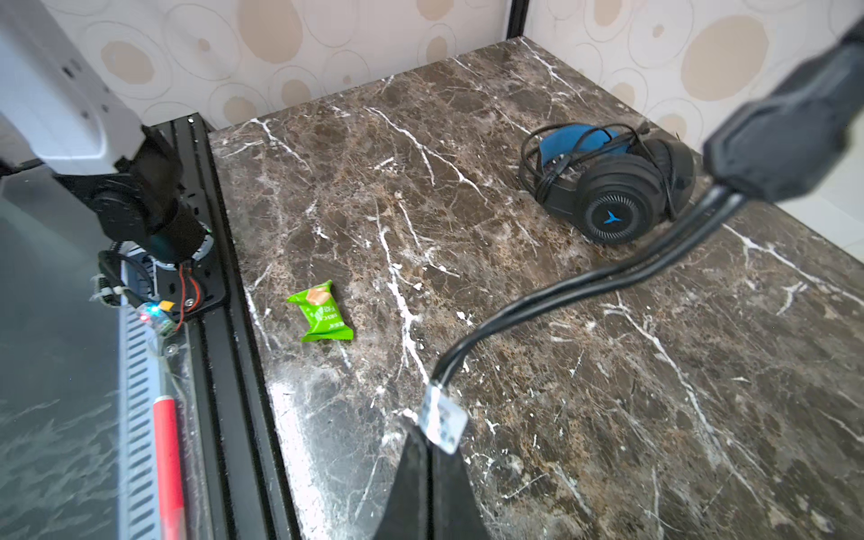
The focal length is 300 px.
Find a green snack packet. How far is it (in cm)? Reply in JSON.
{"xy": [322, 313], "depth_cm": 32.2}
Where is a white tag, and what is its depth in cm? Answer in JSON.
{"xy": [441, 421], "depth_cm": 8.8}
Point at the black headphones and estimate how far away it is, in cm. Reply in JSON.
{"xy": [612, 187], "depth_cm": 34.0}
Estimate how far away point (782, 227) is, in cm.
41.9
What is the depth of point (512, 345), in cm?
33.5
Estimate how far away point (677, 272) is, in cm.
38.1
